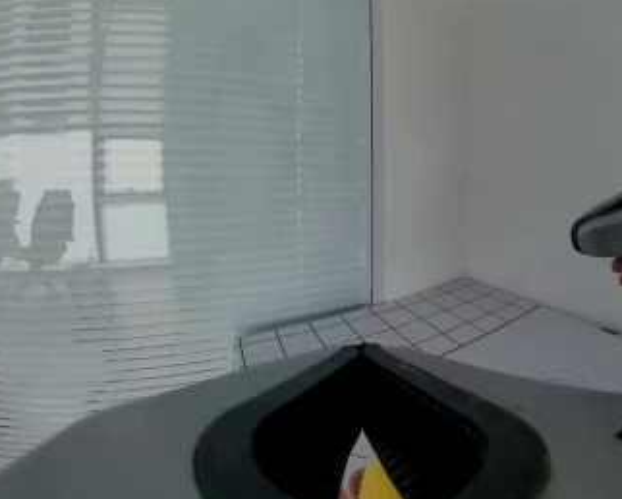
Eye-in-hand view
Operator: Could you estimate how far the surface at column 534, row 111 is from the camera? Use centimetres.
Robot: 47.1cm
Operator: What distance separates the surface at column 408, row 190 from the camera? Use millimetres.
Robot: 621mm
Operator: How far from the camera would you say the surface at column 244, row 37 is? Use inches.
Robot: 17.9in
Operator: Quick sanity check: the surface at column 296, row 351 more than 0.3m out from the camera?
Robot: yes
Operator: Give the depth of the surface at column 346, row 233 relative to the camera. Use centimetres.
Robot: 60.7cm
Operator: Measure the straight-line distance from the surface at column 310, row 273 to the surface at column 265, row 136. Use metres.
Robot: 0.284m
